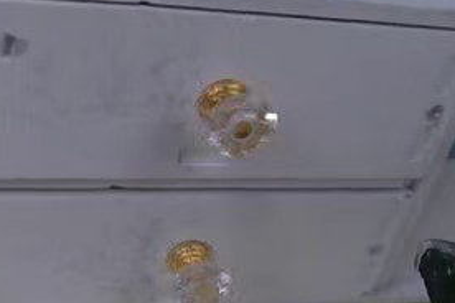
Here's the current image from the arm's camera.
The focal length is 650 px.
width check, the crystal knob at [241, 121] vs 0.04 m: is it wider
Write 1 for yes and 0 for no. 0
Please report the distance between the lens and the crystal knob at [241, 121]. It's about 0.174 m away.
